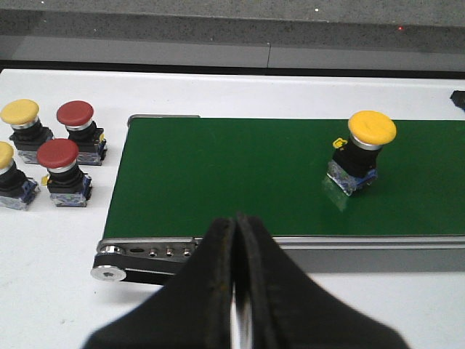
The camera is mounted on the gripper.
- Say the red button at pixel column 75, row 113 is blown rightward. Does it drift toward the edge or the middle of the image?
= the middle
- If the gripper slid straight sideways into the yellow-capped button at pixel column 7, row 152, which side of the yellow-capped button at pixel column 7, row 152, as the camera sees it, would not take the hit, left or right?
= left
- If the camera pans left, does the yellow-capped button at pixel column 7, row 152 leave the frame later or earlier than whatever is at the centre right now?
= later
